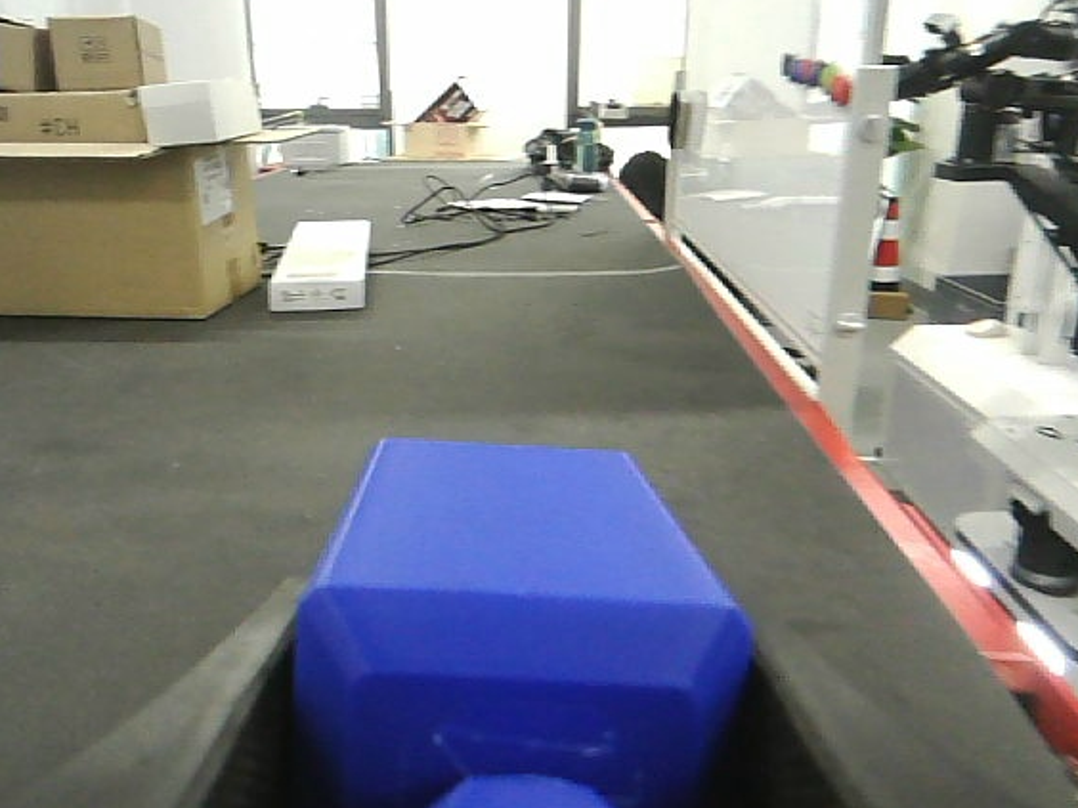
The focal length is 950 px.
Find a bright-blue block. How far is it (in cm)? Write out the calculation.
Location: (513, 612)
Opposite edges: (296, 641), (747, 659)
Size in pixels = sqrt((747 - 296)^2 + (659 - 641)^2) = 451 px
Physical size ≈ 4.6 cm
Depth = focal length * physical size / size in pixels = 950 * 4.6 / 451 = 9.7 cm
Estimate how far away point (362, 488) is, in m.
0.126
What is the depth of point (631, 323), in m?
1.327
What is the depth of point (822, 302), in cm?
105.7
